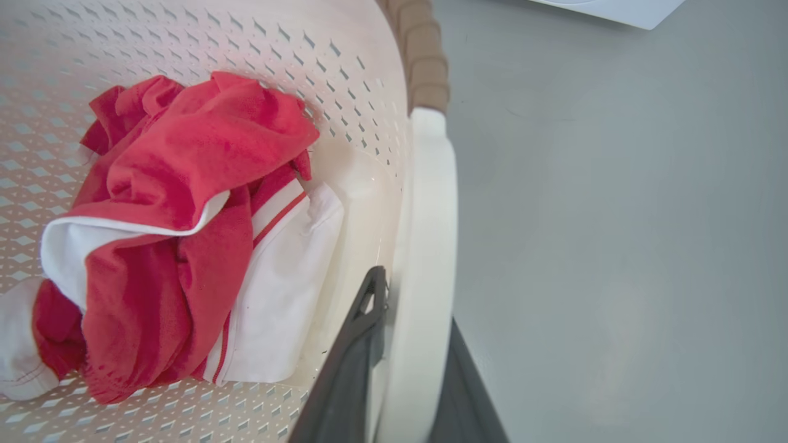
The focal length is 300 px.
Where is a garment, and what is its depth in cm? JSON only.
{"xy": [201, 145], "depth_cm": 13.4}
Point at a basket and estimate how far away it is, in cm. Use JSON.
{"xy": [321, 50], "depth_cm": 12.8}
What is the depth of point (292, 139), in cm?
15.5
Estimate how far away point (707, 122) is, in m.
0.222
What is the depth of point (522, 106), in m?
0.237
